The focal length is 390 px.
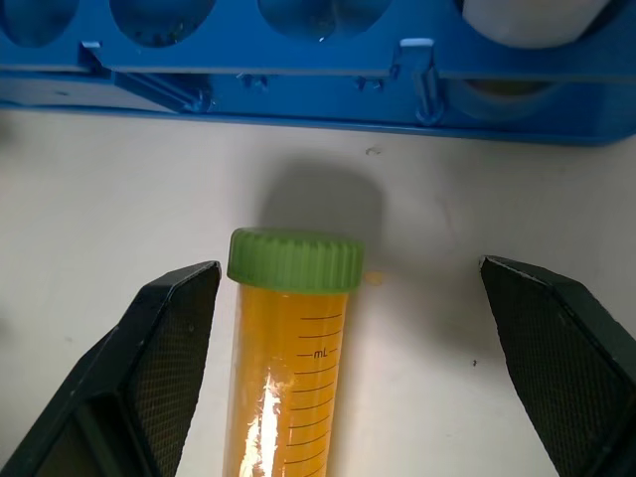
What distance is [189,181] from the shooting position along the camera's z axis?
12.9cm

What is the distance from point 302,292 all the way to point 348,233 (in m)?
0.03

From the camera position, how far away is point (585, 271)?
9.7 centimetres

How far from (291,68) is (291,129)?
1.88 inches

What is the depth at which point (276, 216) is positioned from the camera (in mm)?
120

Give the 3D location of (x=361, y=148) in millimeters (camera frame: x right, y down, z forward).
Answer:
(14, -25, 112)

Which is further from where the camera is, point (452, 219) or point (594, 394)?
point (452, 219)

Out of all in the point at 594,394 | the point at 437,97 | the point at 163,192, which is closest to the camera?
the point at 594,394

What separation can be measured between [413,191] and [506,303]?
1.48 inches

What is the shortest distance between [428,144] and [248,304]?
0.06 meters

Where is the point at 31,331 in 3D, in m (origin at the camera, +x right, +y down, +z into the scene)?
(-0.112, 0.038, 0.156)

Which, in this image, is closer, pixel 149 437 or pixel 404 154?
pixel 149 437

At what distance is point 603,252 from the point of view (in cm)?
9.6

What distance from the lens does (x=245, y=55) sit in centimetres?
7.3

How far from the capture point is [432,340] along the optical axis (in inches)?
4.22

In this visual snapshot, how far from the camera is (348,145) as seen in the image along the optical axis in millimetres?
113

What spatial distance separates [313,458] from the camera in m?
0.10
